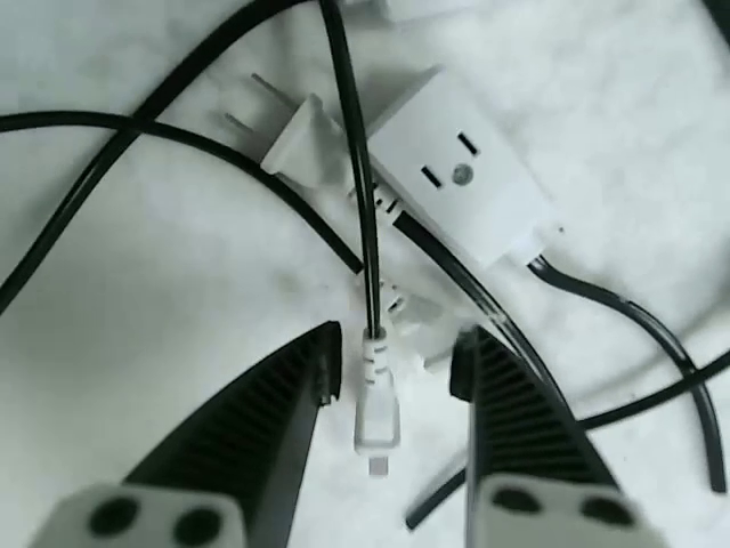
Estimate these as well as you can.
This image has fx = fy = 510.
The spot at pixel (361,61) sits fourteen centimetres from the camera.
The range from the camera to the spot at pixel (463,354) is twelve centimetres.
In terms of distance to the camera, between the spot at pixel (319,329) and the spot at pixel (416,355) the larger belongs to the spot at pixel (416,355).
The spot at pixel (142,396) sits seventeen centimetres from the camera.
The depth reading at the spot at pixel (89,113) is thirteen centimetres.
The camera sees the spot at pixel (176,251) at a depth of fifteen centimetres.
